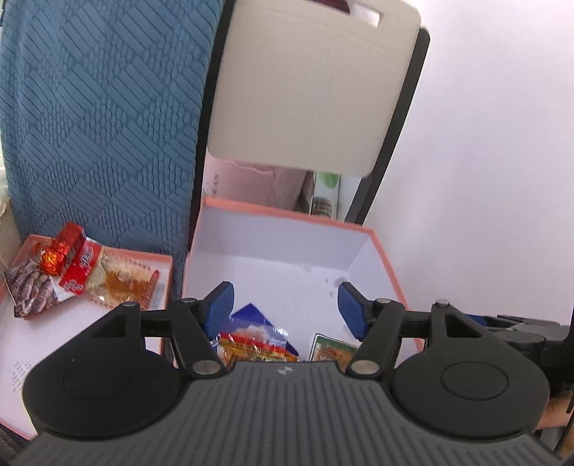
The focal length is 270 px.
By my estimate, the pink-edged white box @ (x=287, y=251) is 486 millimeters from the camera.
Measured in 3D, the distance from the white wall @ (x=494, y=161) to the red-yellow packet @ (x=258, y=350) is 501 millimeters.
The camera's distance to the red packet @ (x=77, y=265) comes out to 339 millimeters.
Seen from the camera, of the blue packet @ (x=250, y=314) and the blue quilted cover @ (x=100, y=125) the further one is the blue packet.
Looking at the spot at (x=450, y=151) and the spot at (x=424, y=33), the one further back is the spot at (x=450, y=151).
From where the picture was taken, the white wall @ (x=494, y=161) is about 374 millimeters away.
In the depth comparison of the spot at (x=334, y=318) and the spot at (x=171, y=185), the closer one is the spot at (x=171, y=185).
